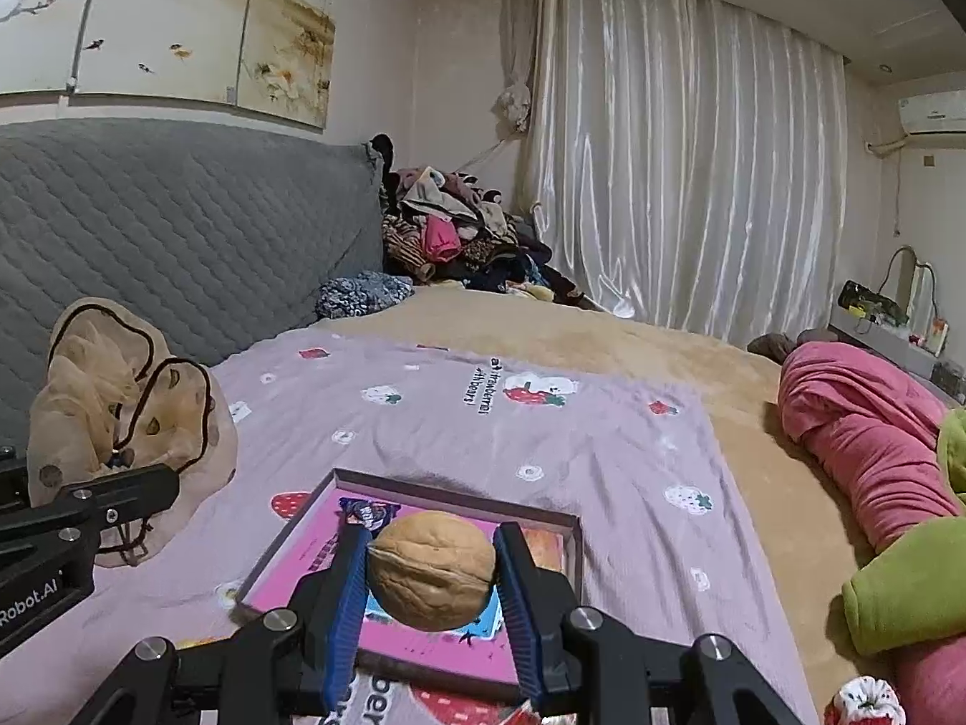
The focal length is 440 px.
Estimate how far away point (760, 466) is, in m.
0.634
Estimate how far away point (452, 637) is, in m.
0.366
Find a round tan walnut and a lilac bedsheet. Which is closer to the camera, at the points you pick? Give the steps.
Round tan walnut: at (432, 563), depth ≈ 10.3 cm
Lilac bedsheet: at (627, 456), depth ≈ 62.5 cm
Comparison: 10.3 < 62.5
Answer: round tan walnut
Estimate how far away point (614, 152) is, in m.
1.991
